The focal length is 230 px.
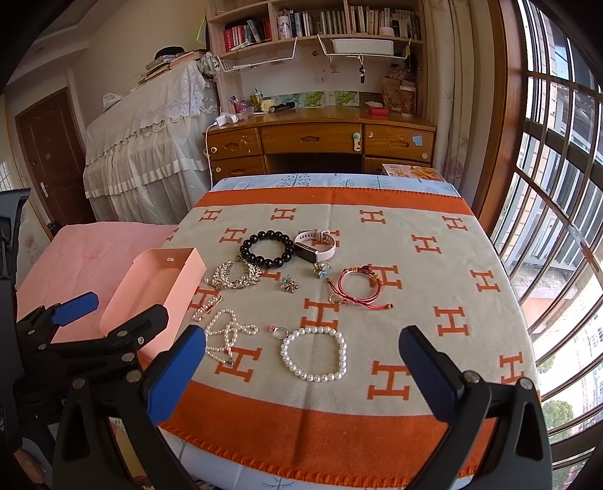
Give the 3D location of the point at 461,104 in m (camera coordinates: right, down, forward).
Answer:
(0.661, -0.649, 0.620)

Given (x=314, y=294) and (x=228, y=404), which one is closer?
(x=228, y=404)

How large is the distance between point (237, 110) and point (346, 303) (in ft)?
4.85

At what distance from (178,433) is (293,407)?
13.8 cm

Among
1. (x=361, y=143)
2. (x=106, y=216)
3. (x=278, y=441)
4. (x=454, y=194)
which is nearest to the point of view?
(x=278, y=441)

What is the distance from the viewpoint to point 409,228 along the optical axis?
1.251 ft

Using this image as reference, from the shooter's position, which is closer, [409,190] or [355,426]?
[355,426]

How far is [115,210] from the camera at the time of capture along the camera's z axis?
1.38 metres

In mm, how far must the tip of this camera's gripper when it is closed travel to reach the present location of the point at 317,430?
140

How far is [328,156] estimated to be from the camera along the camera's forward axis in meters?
1.05

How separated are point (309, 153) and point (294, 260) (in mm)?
886

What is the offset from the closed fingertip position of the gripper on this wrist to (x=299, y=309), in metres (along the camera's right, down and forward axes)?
(-0.004, 0.026, 0.161)

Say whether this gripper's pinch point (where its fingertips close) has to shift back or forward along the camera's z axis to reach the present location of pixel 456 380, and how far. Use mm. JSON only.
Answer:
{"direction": "back", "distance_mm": 68}

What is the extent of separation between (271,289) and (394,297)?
0.17m

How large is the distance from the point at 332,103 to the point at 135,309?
1523mm

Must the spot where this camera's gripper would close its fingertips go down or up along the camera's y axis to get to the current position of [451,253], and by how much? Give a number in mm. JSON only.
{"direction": "up", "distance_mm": 47}

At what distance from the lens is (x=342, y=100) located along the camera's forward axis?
1214 millimetres

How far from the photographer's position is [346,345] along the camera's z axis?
0.24m

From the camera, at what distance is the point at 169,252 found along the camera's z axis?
34.3 cm

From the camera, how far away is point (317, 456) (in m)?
0.16

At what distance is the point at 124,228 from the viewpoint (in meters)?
0.78

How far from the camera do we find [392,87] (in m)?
0.98

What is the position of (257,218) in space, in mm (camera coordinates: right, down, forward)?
(-90, -84, 452)

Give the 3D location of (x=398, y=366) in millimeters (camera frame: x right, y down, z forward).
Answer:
(105, 116, 218)

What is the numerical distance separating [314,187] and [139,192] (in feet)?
4.57

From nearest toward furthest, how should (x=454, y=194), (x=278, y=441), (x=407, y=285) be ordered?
1. (x=278, y=441)
2. (x=407, y=285)
3. (x=454, y=194)

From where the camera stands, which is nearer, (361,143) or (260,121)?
(361,143)
